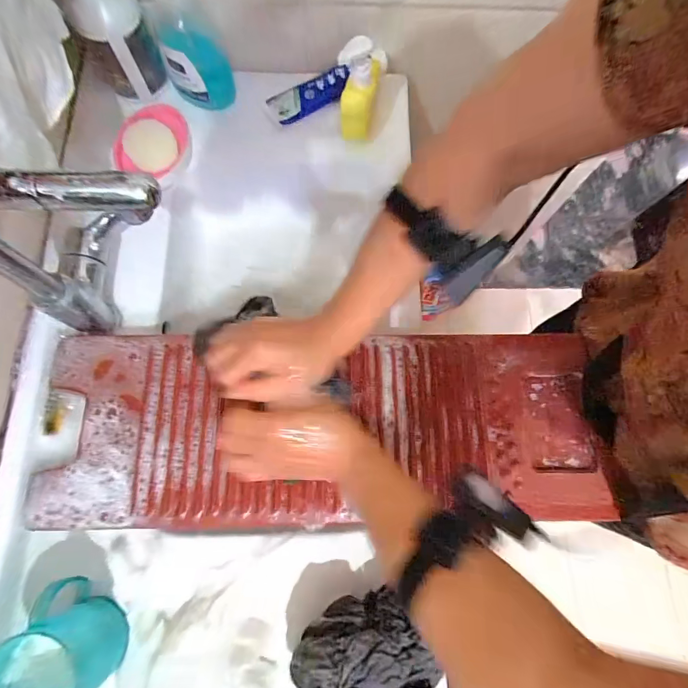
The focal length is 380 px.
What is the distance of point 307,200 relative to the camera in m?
0.59

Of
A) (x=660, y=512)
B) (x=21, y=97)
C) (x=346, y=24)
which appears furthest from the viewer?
(x=346, y=24)

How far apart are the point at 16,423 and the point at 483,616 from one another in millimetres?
475

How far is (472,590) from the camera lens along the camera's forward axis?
0.772ft

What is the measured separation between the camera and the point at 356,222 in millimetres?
573

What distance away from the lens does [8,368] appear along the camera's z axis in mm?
406

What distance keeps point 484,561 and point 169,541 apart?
1.080 feet

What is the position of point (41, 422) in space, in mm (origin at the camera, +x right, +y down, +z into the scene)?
(-331, 86, 413)

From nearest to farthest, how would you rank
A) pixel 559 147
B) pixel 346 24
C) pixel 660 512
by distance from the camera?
pixel 559 147, pixel 660 512, pixel 346 24

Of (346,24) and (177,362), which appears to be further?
(346,24)

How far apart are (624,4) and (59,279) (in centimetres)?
46.4

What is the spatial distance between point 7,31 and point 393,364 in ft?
1.41

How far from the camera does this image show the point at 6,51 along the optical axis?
285 millimetres

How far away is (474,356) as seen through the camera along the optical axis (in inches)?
17.20

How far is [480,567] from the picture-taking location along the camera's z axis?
0.25m

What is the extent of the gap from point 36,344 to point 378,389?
385 mm

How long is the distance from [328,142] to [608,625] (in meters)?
0.77

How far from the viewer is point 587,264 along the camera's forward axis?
4.728 feet

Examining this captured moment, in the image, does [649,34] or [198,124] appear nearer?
[649,34]

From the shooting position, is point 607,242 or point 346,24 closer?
point 346,24

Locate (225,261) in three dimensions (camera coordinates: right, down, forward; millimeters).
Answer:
(-185, -129, 588)

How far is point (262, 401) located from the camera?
0.35m

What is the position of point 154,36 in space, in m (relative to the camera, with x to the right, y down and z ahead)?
(-0.250, -0.406, 0.498)
